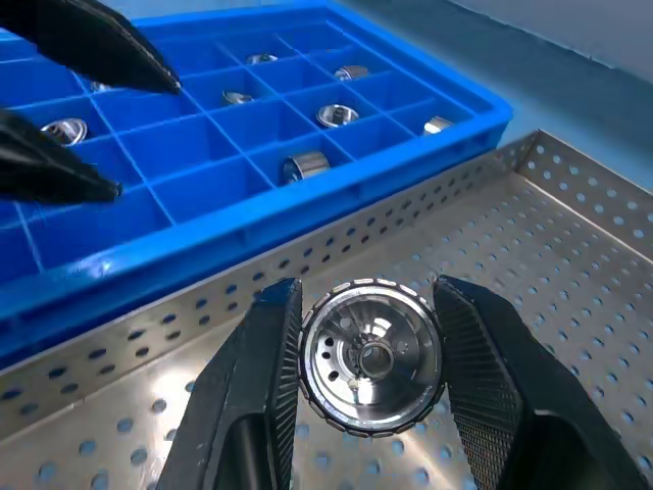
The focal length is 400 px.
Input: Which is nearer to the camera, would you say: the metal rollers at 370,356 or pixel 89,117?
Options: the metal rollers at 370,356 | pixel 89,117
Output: the metal rollers at 370,356
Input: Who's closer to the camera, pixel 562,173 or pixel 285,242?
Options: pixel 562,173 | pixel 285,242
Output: pixel 285,242
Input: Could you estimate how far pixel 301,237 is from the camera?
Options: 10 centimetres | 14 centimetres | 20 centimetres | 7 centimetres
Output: 20 centimetres
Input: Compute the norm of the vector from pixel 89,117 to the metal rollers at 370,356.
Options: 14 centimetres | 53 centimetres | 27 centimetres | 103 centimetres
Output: 27 centimetres
